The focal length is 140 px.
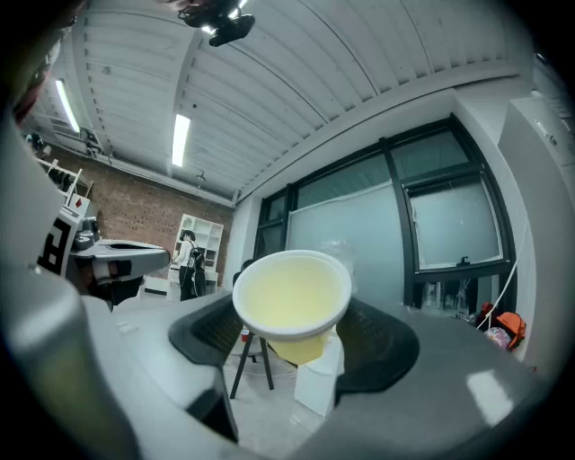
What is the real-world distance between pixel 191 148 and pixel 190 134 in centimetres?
35.2

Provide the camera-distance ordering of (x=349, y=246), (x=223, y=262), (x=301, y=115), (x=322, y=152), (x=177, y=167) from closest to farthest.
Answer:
(x=349, y=246), (x=301, y=115), (x=322, y=152), (x=177, y=167), (x=223, y=262)

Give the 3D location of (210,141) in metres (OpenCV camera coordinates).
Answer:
(-1.314, -1.439, 1.841)

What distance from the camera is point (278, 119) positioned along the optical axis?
1.50 metres

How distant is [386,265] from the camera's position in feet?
3.56

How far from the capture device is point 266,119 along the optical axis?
1514mm

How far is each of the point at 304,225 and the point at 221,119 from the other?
196.9 cm

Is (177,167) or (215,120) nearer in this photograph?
(215,120)

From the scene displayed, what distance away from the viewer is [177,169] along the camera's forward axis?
2.46 metres

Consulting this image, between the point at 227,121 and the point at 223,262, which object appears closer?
the point at 227,121

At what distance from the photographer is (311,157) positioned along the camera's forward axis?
180.7 cm

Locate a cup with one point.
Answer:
(293, 296)

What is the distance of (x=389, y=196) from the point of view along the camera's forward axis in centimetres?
119.4

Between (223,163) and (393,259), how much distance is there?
120.64 inches

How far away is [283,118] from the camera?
4.858 feet

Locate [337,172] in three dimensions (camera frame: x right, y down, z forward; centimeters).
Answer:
(70.7, -82.0, 187.7)

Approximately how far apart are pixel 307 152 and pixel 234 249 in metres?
2.48

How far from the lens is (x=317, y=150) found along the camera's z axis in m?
1.67
